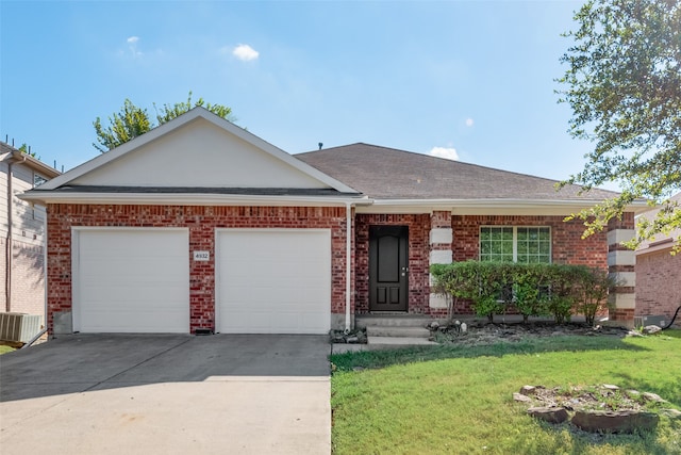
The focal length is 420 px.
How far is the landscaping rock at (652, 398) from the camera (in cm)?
444.9
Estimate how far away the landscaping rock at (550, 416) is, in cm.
393.6
